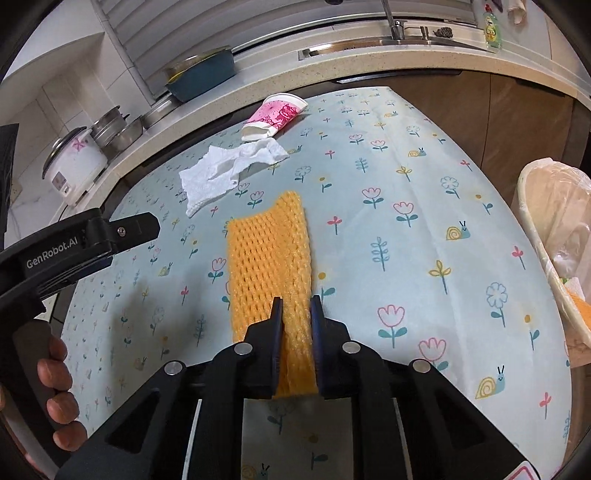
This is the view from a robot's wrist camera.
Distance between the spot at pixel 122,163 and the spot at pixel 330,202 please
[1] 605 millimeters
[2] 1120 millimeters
1
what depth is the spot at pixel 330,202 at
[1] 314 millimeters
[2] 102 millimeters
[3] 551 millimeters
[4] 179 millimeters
4
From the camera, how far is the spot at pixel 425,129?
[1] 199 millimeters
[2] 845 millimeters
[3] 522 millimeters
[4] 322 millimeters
1
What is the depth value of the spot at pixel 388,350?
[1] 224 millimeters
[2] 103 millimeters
2
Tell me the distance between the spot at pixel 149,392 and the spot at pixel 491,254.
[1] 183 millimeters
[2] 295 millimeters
1
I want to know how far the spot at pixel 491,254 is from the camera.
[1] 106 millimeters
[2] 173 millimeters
1
